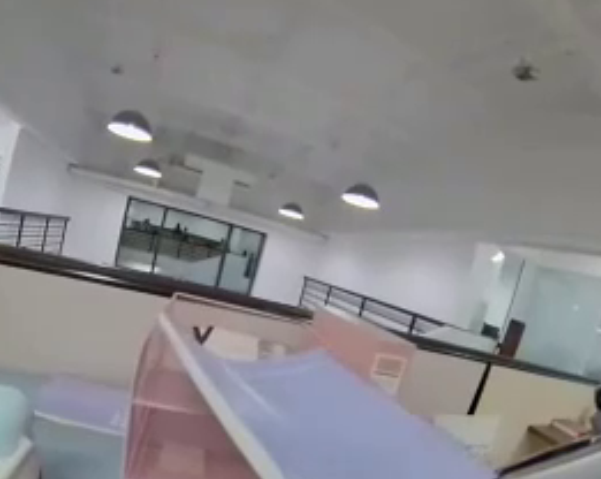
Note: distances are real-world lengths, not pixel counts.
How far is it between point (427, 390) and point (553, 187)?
3.768 m

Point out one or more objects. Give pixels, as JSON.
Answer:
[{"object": "notebook", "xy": [346, 443]}, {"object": "organizer", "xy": [196, 443]}]

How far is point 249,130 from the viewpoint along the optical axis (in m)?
5.570

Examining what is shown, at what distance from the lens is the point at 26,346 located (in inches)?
24.88

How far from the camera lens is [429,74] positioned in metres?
3.611

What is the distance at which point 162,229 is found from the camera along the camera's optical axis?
651.7cm

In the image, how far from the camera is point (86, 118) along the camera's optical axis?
17.434ft

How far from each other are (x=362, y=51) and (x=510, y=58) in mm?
1430

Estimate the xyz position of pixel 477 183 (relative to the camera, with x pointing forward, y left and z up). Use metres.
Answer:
(4.479, -2.351, 0.839)

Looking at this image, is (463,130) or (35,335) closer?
(35,335)

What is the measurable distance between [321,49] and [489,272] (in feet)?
12.414

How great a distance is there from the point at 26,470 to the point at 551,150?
492.0 centimetres

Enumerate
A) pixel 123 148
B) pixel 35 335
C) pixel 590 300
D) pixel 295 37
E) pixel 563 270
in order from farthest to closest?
pixel 123 148, pixel 563 270, pixel 590 300, pixel 295 37, pixel 35 335

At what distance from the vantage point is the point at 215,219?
674.4cm

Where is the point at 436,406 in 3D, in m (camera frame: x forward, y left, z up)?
(1.057, -0.482, -0.564)

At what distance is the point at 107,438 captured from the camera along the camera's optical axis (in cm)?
48.7

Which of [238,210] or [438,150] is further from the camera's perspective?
[238,210]

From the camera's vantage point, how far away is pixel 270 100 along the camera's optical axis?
15.509 feet
